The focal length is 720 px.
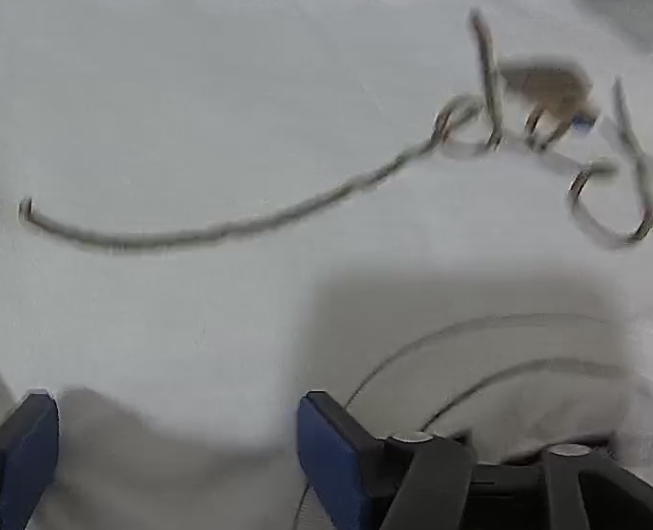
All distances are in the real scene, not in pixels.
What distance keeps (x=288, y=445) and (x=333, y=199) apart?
0.318ft

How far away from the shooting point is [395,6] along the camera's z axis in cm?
36.4

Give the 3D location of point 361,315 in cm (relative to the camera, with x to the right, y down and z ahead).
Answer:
(1.1, 1.5, 22.0)

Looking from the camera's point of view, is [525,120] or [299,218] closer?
[299,218]

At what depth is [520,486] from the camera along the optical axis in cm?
9.8

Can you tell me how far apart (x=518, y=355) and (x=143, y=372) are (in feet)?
0.370

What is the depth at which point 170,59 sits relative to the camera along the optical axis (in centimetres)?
29.2

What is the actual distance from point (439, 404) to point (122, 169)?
5.22 inches

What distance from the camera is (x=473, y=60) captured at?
1.124ft

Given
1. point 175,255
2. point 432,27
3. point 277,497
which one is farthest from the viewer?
point 432,27

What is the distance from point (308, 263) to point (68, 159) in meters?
0.092

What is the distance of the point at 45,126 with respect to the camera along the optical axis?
0.248 metres

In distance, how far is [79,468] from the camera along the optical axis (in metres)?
0.167

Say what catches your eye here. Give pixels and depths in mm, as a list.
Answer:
- flat white T-shirt (177, 60): 292 mm

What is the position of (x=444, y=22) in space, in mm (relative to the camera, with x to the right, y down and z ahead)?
(65, -126, 363)

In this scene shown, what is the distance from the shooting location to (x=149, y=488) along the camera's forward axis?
0.555 feet

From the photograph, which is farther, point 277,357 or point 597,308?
point 597,308

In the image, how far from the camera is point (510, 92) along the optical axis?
330 mm
